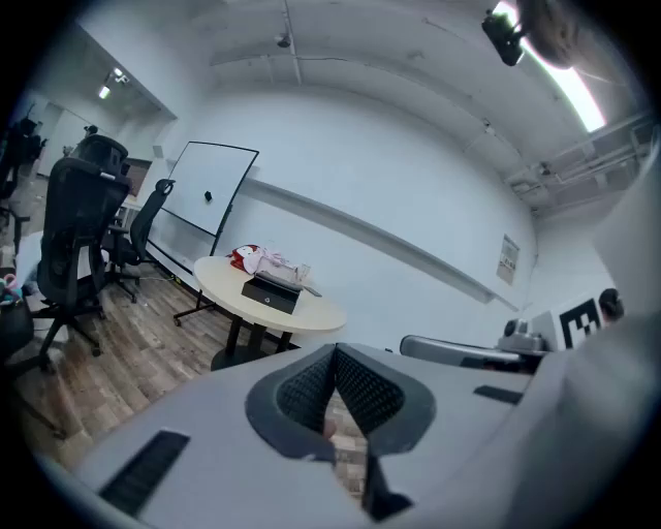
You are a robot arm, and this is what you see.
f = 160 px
distance camera point (x=258, y=340)
A: 0.33m
B: 0.73m
-> B
How far does point (x=208, y=174) lie from the point of view of this shot?
A: 1.21m
B: 1.81m
C: 0.80m
D: 2.72m
-> A
Could you estimate how far point (x=392, y=151) is from the camera?
A: 1.31m
B: 0.86m
-> A
What's the range from the camera to point (x=284, y=252)?
A: 1.45m
B: 2.08m
C: 1.01m
D: 0.70m
-> A
Say the depth of point (x=337, y=155).
A: 2.82m
B: 0.63m
C: 1.33m
D: 6.00m
-> C
What distance is point (x=398, y=348) from the camera at?
A: 3.24m
B: 2.12m
C: 1.38m
-> C
what is distance of point (x=366, y=136) to the camera
A: 1.32m
B: 0.76m
-> A
